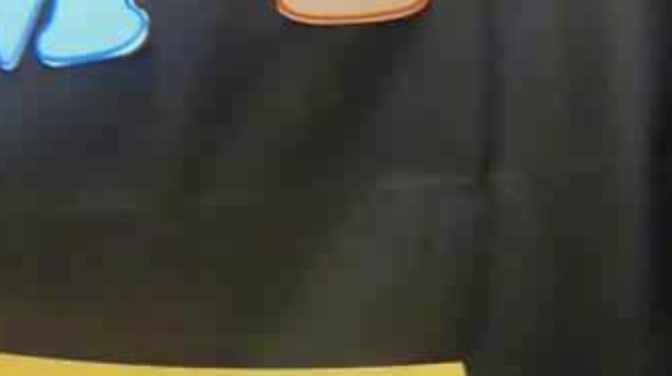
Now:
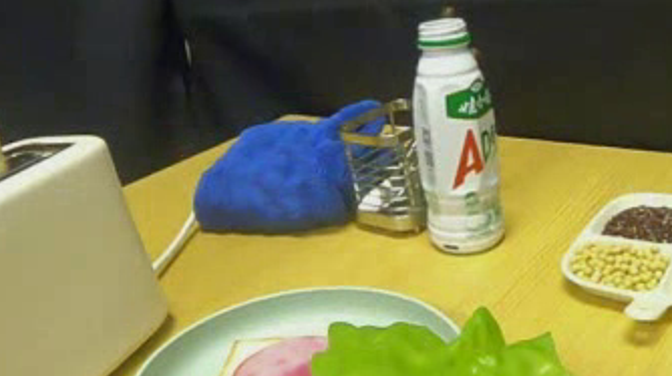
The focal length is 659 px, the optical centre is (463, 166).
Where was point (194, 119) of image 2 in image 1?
hidden
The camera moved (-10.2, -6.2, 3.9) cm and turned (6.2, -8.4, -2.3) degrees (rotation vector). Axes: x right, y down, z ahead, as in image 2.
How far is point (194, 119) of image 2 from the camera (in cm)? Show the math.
Match in image 1: hidden, so can't triangulate
Depth by eye ≈ 125.5 cm
